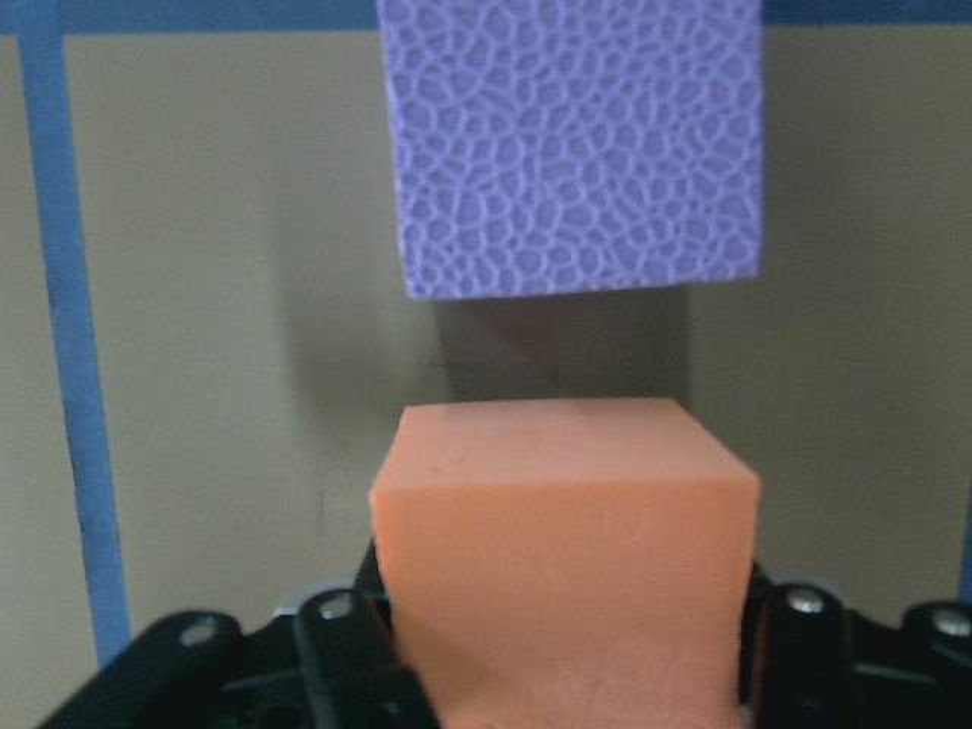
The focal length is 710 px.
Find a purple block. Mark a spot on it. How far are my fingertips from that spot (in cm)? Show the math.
Where the fingertips would meet: pixel (549, 534), depth: about 15.9 cm
Purple block: pixel (576, 145), depth: about 11.1 cm
Forward = object depth - fingertip depth = 11.1 - 15.9 = -4.8 cm
Right of the fingertips: about 0.1 cm
Down from the fingertips: about -7.3 cm
Straight-line distance = sqrt(forward^2 + right^2 + down^2) = sqrt((-4.8)^2 + 0.1^2 + (-7.3)^2) = 8.7 cm
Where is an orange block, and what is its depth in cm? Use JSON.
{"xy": [564, 549], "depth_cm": 11.8}
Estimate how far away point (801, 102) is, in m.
0.171
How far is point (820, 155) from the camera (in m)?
0.174
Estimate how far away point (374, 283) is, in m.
0.178
